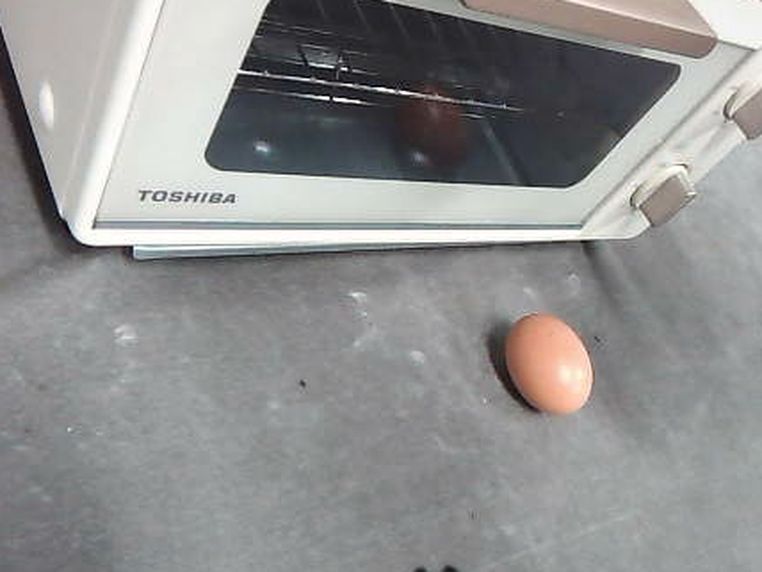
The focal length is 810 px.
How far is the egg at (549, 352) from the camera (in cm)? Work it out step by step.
Real span ≈ 5.7 cm
Edge pixels: (549, 314), (549, 412)
Span in pixels = 412 - 314 = 98 px
Depth = focal length × real span / span in pixels = 810 × 5.7 / 98 = 47.1 cm
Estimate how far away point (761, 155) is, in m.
0.809
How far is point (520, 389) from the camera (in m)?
0.444
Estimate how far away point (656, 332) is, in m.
0.555
